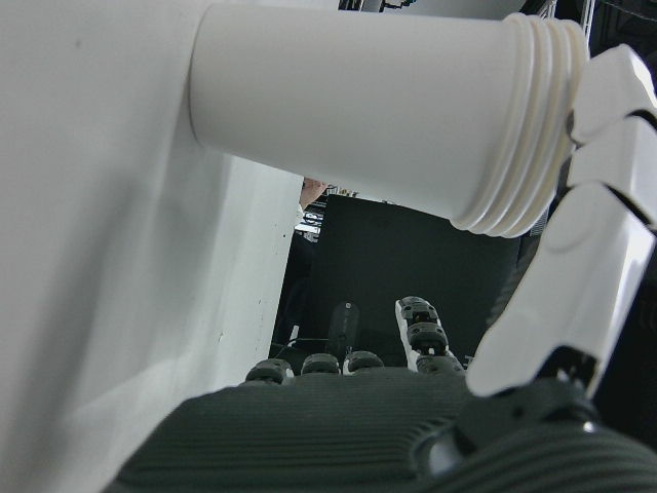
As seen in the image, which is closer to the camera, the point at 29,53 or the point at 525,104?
the point at 29,53

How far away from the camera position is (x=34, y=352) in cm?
10.5

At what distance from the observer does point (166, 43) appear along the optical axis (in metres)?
0.140

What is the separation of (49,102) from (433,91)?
10.1 cm

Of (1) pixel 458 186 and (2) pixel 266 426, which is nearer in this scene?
(2) pixel 266 426

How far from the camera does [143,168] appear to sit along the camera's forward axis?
14.1 centimetres

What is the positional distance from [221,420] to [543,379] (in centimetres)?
5.6

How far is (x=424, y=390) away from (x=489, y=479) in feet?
0.103

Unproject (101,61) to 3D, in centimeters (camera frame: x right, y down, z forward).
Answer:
(-5.2, -4.3, 10.9)

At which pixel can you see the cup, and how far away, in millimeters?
(380, 114), 148 millimeters

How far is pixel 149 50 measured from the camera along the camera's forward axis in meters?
0.131

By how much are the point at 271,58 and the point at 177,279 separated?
9.3 cm

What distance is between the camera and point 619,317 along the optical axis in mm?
75

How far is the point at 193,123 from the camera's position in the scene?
0.173m

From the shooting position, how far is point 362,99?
14.8 cm

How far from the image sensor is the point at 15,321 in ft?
0.319

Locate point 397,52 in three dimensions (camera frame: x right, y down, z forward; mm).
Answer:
(21, -60, 145)

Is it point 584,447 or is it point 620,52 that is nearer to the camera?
point 584,447
